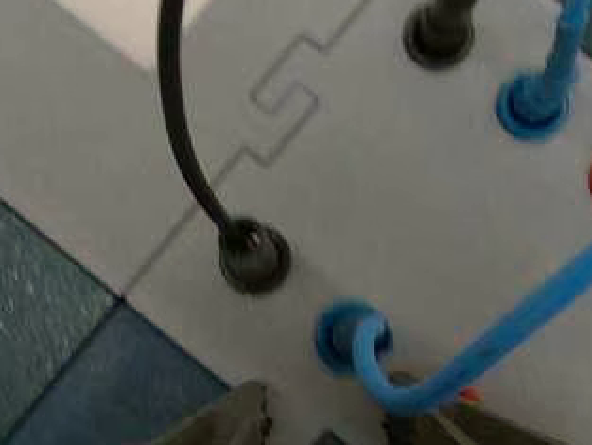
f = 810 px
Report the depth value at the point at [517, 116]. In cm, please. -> Roughly 15.5cm.
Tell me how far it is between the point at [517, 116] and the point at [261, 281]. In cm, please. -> Roughly 5.8cm.
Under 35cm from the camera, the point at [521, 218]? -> Yep.
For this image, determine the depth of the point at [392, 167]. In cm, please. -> Roughly 15.6cm.
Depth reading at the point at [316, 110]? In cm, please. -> Roughly 15.7cm.
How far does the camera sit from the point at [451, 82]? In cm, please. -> Roughly 15.8cm.
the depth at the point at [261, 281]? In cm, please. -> Roughly 15.0cm.
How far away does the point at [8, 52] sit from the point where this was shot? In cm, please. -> Roughly 15.9cm.
